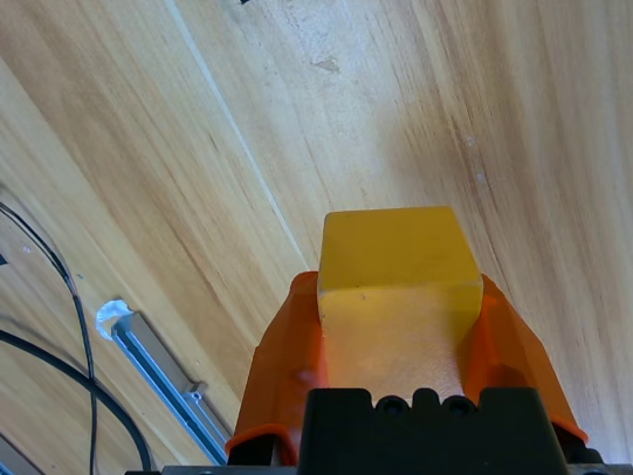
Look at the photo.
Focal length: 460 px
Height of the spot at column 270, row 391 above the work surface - 14 cm.
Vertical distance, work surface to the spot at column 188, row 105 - 0 cm.
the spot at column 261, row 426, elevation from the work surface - 15 cm.
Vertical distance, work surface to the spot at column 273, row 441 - 15 cm.
